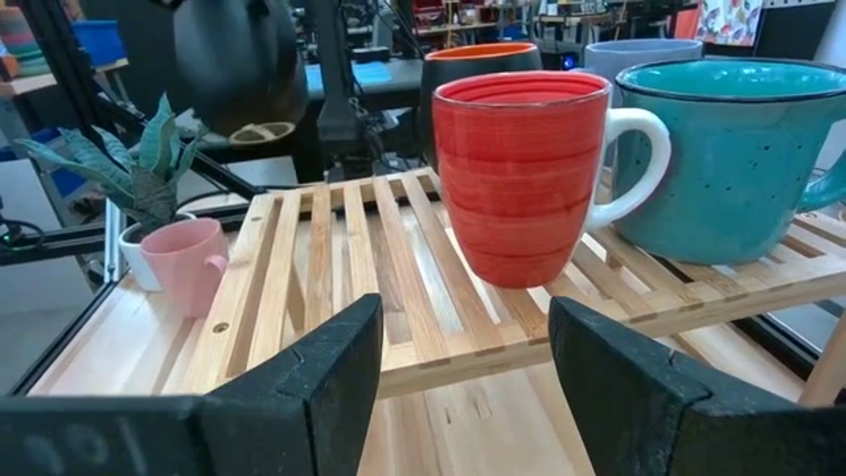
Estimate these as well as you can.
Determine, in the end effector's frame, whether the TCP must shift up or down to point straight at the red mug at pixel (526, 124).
It's up.
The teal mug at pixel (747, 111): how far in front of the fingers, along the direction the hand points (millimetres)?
114 mm ahead.
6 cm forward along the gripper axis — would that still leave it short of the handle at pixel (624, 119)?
Yes
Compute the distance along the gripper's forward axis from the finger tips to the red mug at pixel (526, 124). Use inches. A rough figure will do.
4 in in the pointing direction.
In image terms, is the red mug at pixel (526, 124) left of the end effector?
No
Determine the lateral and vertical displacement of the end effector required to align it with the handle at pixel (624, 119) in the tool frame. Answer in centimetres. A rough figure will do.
Shift 9 cm right and 4 cm up.
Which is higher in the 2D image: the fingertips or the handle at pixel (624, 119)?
The handle at pixel (624, 119) is higher in the 2D image.
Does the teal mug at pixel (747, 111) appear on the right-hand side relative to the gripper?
Yes
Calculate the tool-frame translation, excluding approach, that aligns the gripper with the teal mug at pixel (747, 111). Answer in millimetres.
It's 139 mm right and 44 mm up.
